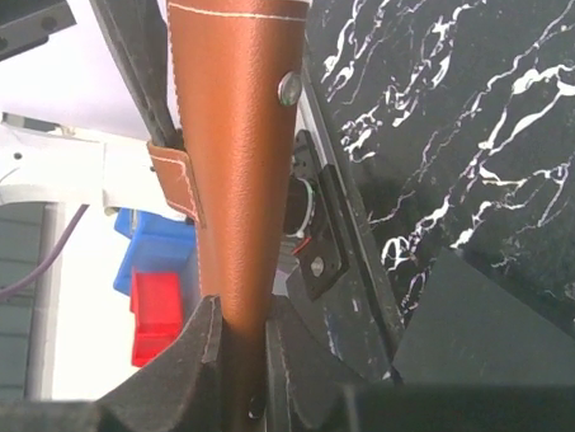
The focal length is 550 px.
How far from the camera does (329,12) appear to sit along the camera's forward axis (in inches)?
25.33

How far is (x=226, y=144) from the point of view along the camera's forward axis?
0.346 ft

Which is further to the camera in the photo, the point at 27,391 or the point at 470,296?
the point at 27,391

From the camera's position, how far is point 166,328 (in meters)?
0.892

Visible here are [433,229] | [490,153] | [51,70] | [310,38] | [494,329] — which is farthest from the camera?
[51,70]

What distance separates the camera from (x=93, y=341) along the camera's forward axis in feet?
7.412

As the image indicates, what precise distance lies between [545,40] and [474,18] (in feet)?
0.249

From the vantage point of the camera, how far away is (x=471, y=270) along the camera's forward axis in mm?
360

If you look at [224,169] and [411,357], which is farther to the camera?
[411,357]

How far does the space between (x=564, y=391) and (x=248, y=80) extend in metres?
0.079

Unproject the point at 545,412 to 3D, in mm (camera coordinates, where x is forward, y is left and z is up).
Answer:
(33, -15, -12)

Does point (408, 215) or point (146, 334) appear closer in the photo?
point (408, 215)

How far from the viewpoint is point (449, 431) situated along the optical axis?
0.105ft

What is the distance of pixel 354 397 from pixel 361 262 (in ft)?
1.598

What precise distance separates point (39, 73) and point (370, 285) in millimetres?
569

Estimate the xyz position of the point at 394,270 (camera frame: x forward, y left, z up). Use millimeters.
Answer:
(470, -89, -46)

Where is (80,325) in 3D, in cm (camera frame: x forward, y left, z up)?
(227.5, 88.2, -46.7)

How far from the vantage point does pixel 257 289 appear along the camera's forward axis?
11.7 centimetres

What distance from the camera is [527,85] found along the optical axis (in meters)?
0.374

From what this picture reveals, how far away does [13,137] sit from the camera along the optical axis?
0.477m

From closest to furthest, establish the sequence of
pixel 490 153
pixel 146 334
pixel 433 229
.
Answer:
pixel 490 153 < pixel 433 229 < pixel 146 334

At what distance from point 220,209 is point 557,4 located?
33.9 cm
